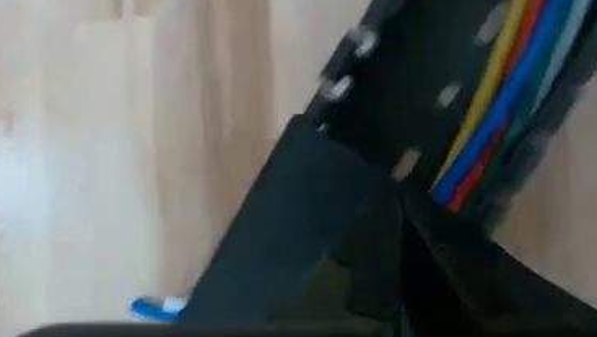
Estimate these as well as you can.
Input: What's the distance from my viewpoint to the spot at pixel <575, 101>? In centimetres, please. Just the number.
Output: 15.4
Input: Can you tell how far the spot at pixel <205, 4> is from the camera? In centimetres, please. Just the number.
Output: 18.5
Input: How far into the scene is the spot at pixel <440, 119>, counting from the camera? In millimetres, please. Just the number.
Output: 153
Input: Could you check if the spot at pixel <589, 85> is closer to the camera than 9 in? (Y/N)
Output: Y
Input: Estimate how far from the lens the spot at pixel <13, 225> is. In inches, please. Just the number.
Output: 8.4
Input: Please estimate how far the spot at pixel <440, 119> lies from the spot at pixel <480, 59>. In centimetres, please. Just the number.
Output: 2.1
